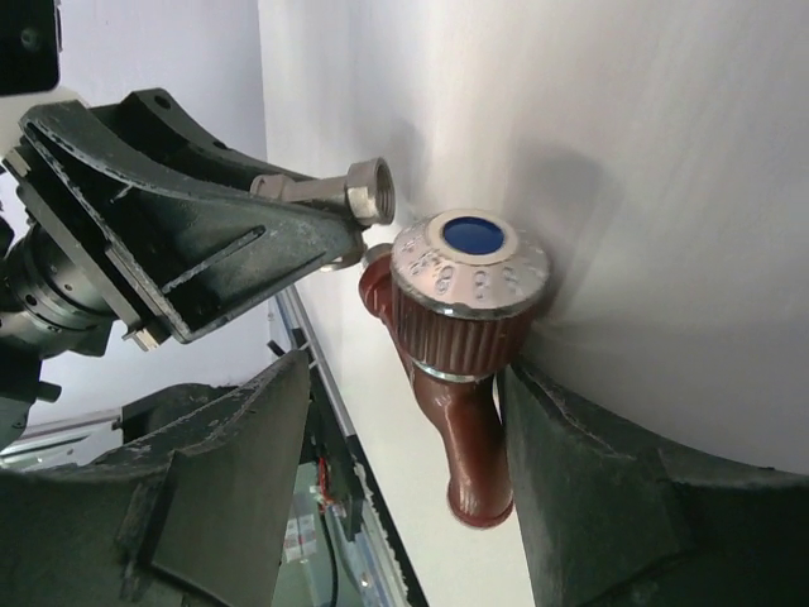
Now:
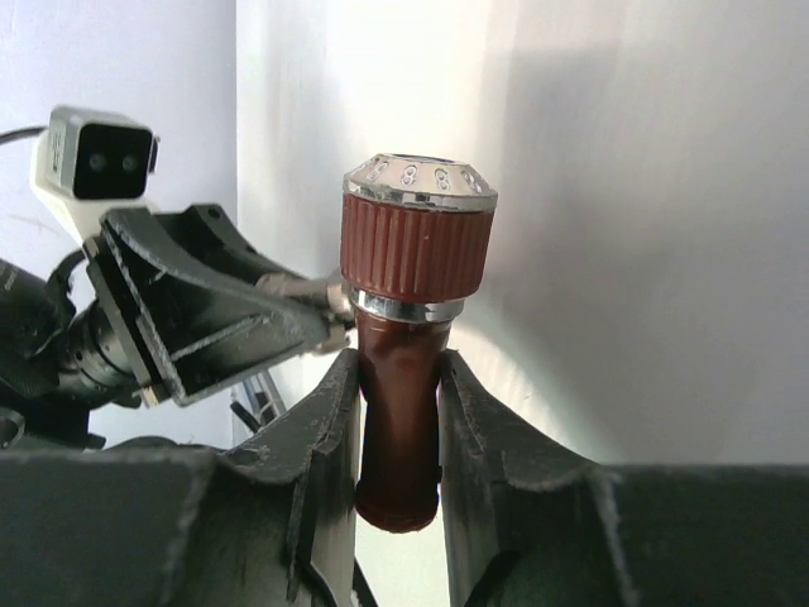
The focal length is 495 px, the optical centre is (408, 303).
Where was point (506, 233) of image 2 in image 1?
[628, 312]
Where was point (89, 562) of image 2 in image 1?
on the gripper
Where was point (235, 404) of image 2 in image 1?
[272, 343]
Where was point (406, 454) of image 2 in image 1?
moved
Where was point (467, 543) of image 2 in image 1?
on the gripper
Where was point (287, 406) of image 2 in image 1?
[326, 355]
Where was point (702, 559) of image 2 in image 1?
on the gripper
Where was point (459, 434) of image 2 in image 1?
on the gripper
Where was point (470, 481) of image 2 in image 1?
on the gripper
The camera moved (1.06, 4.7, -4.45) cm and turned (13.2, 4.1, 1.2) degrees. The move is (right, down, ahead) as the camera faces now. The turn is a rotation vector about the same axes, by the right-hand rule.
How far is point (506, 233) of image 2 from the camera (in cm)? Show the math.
In image 1: (628, 312)
Lens distortion: small
With the camera's turn undone = (628, 312) rotated by (-13.2, -4.1, -1.2) degrees = (594, 422)
Parallax in y = 422 - 233 = 189 px
Pixels from centre = 422 - 303 = 119 px
Depth = (focal length × move down - pixels from centre × move ahead) / parallax = (495 × 4.7 - 119 × (-4.45)) / 189 = (2326.5 - (-529.55)) / 189 = 2856.05 / 189 = 15.1 cm
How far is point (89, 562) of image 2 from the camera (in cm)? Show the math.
In image 1: it moves with the camera, so can't triangulate
Estimated depth ≈ 3.0 cm
